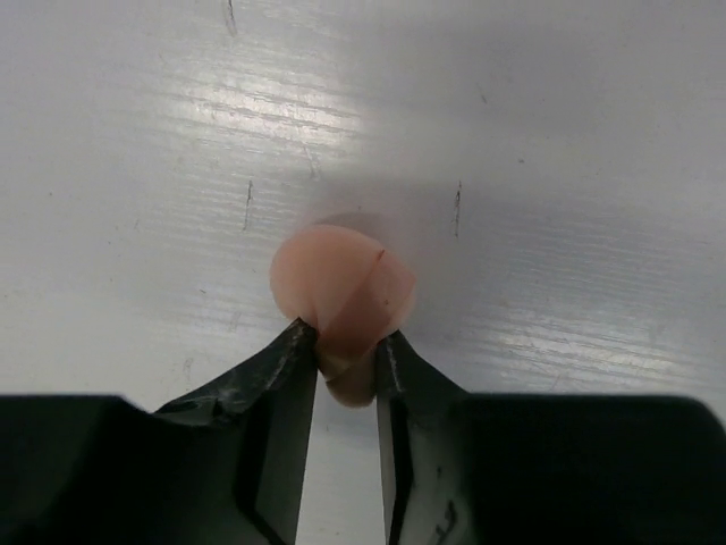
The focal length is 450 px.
farther of pixel column 610, row 327 and pixel column 338, row 30: pixel column 610, row 327
closer one (pixel column 231, row 382, pixel column 162, row 242): pixel column 231, row 382
pixel column 352, row 416 z distance from camera (millimeters): 168
viewer distance to pixel column 295, row 427 (millimeters): 107
lens-to-pixel column 387, row 126 distance (millimeters): 130
Euclidean pixel column 231, row 382–pixel column 295, row 427 (millimeters): 26
